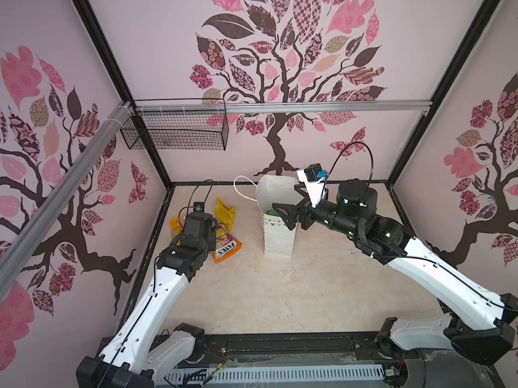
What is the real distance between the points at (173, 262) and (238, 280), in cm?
44.7
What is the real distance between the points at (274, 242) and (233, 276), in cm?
22.4
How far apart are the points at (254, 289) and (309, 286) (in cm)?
20.9
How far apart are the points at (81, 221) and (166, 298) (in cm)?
46.0
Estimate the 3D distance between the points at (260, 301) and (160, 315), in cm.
46.0
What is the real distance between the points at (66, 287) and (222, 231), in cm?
50.1
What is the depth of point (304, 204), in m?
0.528
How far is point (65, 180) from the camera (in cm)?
63.0
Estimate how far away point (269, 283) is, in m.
0.911
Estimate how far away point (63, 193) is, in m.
0.606
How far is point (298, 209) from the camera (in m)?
0.531
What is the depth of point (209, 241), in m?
0.703
